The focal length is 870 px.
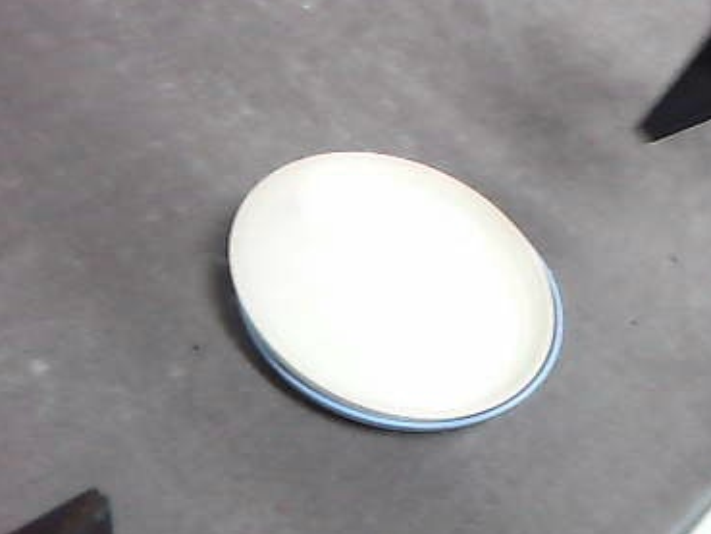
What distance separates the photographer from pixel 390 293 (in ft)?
1.781

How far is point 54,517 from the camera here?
115 millimetres

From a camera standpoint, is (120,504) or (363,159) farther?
(363,159)

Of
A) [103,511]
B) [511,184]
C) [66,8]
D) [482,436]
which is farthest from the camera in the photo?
[66,8]

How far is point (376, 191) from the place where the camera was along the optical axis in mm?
588

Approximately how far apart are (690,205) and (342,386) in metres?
0.349

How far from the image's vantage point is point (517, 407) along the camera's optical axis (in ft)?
1.684

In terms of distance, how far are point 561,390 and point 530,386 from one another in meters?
0.041

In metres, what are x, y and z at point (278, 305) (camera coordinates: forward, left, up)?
(0.515, 0.045, -0.023)

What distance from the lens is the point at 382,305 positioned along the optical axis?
53.6cm

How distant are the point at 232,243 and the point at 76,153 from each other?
14.9 centimetres

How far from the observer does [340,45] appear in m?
0.732

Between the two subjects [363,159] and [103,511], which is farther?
[363,159]

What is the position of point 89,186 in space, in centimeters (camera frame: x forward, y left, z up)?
(57.7, 16.7, 5.1)

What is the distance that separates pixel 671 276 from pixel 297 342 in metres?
0.286

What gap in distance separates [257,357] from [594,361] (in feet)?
0.700

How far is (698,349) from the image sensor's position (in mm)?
569

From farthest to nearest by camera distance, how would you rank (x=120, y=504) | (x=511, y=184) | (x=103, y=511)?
(x=511, y=184), (x=120, y=504), (x=103, y=511)

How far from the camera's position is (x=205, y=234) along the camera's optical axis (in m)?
0.567

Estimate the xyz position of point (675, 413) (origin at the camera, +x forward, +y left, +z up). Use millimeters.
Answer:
(530, -200, -92)

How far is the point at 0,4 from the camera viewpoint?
2.254 feet

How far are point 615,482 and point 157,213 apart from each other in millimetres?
327

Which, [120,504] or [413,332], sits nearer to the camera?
[120,504]
